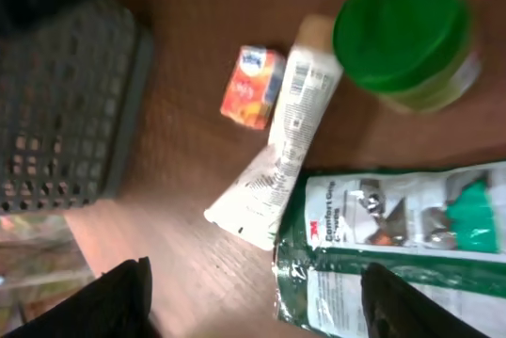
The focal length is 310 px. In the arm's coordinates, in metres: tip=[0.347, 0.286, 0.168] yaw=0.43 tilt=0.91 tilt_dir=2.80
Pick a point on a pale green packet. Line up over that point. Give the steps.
Pale green packet: at (483, 273)
Going straight down, the gripper lands at: (404, 245)
Error right in the image ≈ 0.042 m
Error up in the image ≈ -0.013 m
Image right, in the arm's axes = (cos(yaw), sin(yaw)) = (cos(0.43), sin(0.43)) = (0.909, 0.417)
Image up, in the arm's axes = (-sin(yaw), cos(yaw)) = (-0.417, 0.909)
Move = error right × image right + error up × image up = 0.042 × (0.909, 0.417) + (-0.013) × (-0.417, 0.909) = (0.044, 0.006) m
Goal = tip + move = (0.347, 0.286) + (0.044, 0.006) = (0.391, 0.292) m
Length of the move = √(0.044² + 0.006²) = 0.044 m
Lined up before moving (within 0.02 m)? 0.044 ≥ 0.02, so no
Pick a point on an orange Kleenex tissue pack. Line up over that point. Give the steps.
Orange Kleenex tissue pack: at (256, 79)
Going straight down, the gripper lands at: (404, 245)
Error right in the image ≈ -0.128 m
Error up in the image ≈ 0.155 m
Image right, in the arm's axes = (cos(yaw), sin(yaw)) = (cos(0.43), sin(0.43)) = (0.909, 0.417)
Image up, in the arm's axes = (-sin(yaw), cos(yaw)) = (-0.417, 0.909)
Move = error right × image right + error up × image up = -0.128 × (0.909, 0.417) + 0.155 × (-0.417, 0.909) = (-0.181, 0.088) m
Goal = tip + move = (0.347, 0.286) + (-0.181, 0.088) = (0.166, 0.374) m
Length of the move = √((-0.181)² + 0.088²) = 0.201 m
Lined up before moving (within 0.02 m)? 0.201 ≥ 0.02, so no
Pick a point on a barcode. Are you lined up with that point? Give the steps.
Barcode: at (302, 69)
Going straight down, the gripper lands at: (404, 245)
Error right in the image ≈ -0.058 m
Error up in the image ≈ 0.135 m
Image right, in the arm's axes = (cos(yaw), sin(yaw)) = (cos(0.43), sin(0.43)) = (0.909, 0.417)
Image up, in the arm's axes = (-sin(yaw), cos(yaw)) = (-0.417, 0.909)
Move = error right × image right + error up × image up = -0.058 × (0.909, 0.417) + 0.135 × (-0.417, 0.909) = (-0.109, 0.099) m
Goal = tip + move = (0.347, 0.286) + (-0.109, 0.099) = (0.238, 0.385) m
Length of the move = √((-0.109)² + 0.099²) = 0.147 m
Lined up (within 0.02 m)? 0.147 ≥ 0.02, so no
